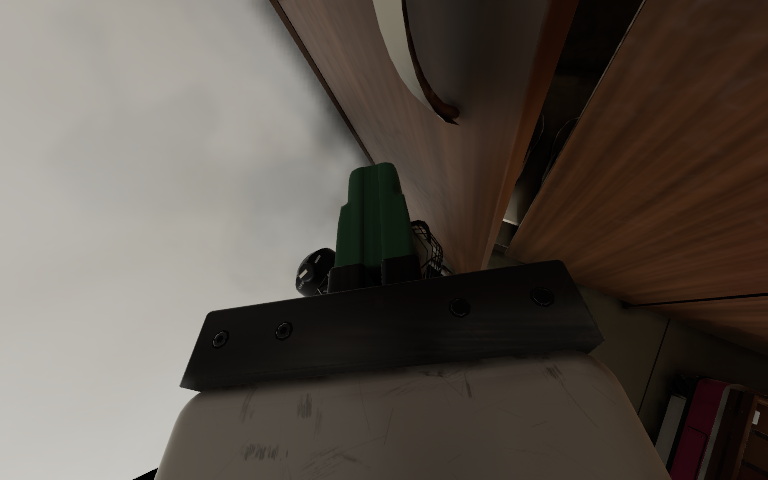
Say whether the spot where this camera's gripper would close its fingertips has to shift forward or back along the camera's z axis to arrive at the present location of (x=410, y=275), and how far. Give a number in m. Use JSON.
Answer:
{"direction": "back", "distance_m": 0.054}

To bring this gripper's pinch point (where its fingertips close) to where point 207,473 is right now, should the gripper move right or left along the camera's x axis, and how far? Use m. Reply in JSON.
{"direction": "left", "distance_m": 0.032}

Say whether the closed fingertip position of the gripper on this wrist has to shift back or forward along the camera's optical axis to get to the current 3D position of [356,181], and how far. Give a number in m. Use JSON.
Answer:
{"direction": "back", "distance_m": 0.021}

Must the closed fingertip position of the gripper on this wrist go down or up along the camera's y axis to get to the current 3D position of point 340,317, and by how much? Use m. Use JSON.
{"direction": "down", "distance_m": 0.040}

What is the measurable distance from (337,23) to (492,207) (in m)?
0.226

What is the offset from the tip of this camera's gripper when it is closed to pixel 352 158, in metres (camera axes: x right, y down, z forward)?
(-0.080, -0.189, 0.570)

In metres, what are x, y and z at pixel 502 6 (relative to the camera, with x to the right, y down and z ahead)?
(0.045, -0.089, 0.104)

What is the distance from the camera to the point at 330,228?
73.2 centimetres

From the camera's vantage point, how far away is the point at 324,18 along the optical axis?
273mm

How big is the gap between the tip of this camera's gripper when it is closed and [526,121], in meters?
0.092

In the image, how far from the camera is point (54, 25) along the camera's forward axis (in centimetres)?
24.0

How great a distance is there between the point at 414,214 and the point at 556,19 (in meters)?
0.754

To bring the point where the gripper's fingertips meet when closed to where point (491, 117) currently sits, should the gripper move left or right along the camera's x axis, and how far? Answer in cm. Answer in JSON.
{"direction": "right", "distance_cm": 6.4}

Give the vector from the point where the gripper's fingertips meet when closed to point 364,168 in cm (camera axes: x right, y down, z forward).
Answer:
(-0.7, -1.0, -1.5)

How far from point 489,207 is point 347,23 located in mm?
208

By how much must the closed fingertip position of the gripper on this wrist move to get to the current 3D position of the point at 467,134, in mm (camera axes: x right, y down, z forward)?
(62, -56, 68)

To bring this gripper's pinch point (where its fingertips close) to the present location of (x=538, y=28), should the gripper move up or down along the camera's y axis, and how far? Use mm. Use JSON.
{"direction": "up", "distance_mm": 56}

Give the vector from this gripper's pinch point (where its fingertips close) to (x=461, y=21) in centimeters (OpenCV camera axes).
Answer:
(3.7, -8.1, -0.4)

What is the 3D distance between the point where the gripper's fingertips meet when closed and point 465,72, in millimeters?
88

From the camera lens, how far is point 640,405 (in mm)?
866
